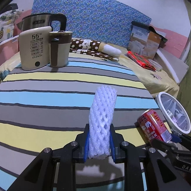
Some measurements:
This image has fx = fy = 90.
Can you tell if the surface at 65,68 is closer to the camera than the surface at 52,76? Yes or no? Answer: No.
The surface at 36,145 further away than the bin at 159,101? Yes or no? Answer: No.
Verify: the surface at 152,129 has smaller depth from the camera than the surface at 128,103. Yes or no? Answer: Yes.
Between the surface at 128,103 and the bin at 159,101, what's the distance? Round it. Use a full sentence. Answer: The direct distance between the surface at 128,103 and the bin at 159,101 works out to 16 centimeters.
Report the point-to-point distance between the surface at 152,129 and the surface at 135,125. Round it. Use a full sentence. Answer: In the real scene, the surface at 152,129 and the surface at 135,125 are separated by 5 centimeters, point to point.
